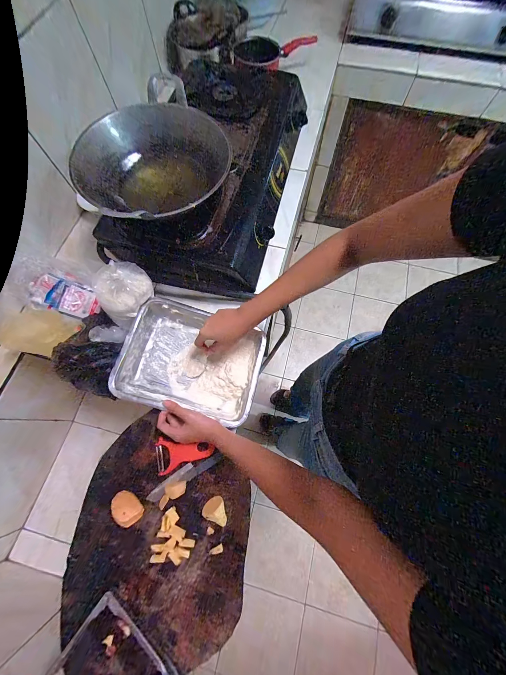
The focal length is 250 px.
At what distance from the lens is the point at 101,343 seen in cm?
48.1

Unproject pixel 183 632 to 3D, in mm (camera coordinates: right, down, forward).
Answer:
(-110, 470, 401)

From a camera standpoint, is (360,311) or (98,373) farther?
(360,311)

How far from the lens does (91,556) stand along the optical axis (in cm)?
43.9

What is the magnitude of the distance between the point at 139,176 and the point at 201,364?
0.438m

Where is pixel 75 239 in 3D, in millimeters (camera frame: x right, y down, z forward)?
(-464, -256, 659)

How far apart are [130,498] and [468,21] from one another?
1.761 metres

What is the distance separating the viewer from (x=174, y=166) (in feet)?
1.848

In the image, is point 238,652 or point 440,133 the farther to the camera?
point 440,133

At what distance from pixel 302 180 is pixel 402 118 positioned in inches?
27.26

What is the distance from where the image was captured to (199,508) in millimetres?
460

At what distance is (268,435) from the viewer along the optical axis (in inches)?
47.58

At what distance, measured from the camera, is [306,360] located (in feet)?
4.566

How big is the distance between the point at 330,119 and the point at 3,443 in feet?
5.316

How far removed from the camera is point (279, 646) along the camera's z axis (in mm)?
983

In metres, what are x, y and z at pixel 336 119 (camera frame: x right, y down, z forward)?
(0.370, -0.965, 1.115)

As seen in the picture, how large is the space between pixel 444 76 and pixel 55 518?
1966 mm

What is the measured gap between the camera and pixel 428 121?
1049 millimetres

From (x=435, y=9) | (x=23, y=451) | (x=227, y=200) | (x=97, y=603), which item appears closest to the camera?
(x=97, y=603)

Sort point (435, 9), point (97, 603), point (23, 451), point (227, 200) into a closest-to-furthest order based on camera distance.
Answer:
point (97, 603)
point (227, 200)
point (23, 451)
point (435, 9)

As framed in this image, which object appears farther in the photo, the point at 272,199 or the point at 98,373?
the point at 272,199

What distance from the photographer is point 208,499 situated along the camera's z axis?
0.463 metres

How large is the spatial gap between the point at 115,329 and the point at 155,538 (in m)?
0.394
